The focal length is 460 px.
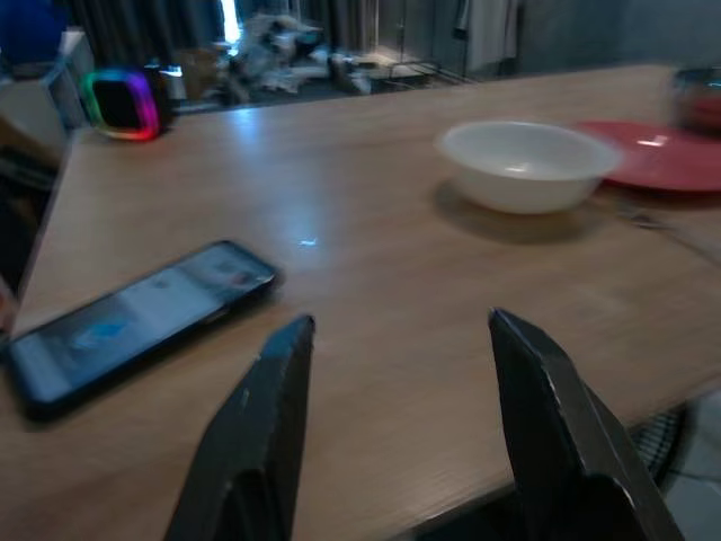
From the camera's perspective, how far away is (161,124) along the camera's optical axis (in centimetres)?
60.9

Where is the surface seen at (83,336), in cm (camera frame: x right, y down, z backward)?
(-16.9, 4.0, -27.7)

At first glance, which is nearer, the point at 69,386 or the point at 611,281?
the point at 69,386

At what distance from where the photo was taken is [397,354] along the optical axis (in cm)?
27.1

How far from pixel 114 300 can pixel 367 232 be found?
200 mm

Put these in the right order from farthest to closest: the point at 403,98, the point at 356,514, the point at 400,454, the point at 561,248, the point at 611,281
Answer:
the point at 403,98, the point at 561,248, the point at 611,281, the point at 400,454, the point at 356,514

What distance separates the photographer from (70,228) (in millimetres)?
416

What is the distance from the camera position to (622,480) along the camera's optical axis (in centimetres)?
6.4

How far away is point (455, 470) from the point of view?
0.207 metres

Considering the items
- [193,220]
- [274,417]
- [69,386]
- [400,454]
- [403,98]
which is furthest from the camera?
[403,98]

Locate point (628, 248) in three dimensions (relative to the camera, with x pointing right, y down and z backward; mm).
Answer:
(209, -17, -367)

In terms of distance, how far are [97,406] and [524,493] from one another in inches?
9.33

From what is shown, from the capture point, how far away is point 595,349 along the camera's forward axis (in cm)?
27.2

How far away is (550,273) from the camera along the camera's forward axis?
0.342m

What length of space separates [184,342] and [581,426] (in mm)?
259

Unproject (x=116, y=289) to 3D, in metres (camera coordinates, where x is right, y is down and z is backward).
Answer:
(-0.169, 0.013, -0.314)

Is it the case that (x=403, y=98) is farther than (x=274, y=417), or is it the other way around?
(x=403, y=98)

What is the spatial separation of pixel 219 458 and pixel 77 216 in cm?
45.1

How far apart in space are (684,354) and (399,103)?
0.621 m

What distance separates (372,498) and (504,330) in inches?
5.18

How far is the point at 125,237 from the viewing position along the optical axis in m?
0.400

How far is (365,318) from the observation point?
0.988 ft
